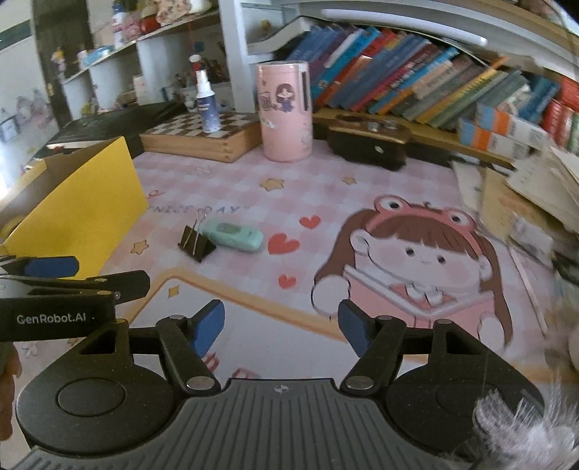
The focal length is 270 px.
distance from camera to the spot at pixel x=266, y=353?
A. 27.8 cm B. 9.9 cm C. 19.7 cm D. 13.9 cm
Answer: C.
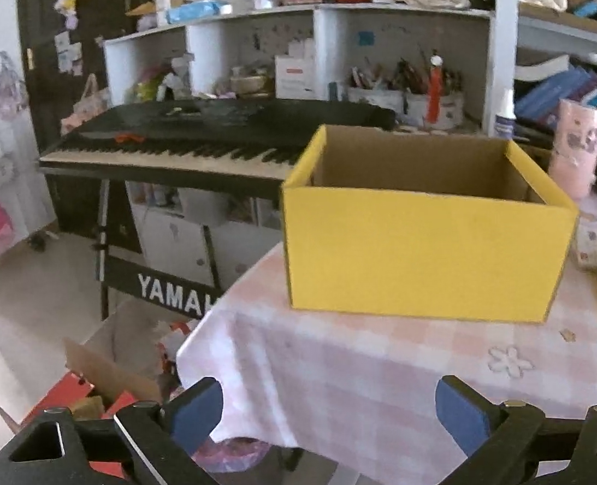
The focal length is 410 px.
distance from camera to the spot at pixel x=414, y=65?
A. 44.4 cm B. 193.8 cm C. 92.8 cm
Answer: C.
